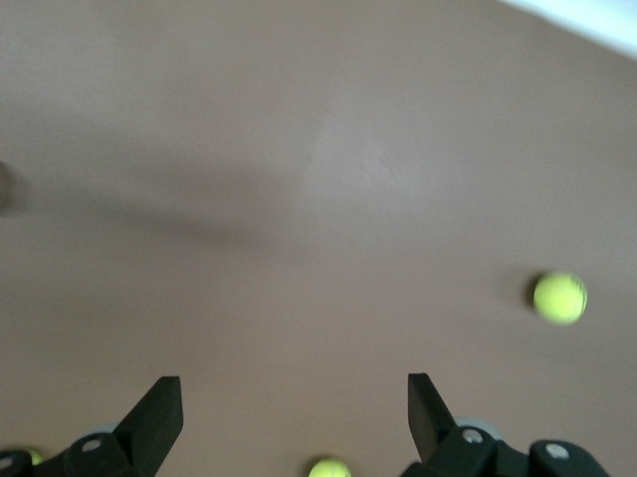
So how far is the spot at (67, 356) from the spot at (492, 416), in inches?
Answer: I get 26.4 inches.
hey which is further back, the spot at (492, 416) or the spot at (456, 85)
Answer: The spot at (492, 416) is more distant.
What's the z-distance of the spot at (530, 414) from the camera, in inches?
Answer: 25.0 inches, roughly.
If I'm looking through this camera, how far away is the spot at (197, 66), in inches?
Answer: Maybe 19.5 inches.
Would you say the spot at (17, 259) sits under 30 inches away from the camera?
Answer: Yep.
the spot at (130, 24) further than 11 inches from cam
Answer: Yep.
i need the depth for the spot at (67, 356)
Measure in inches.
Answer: 22.0 inches, roughly.
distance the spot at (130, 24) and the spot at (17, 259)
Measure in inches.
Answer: approx 13.9 inches
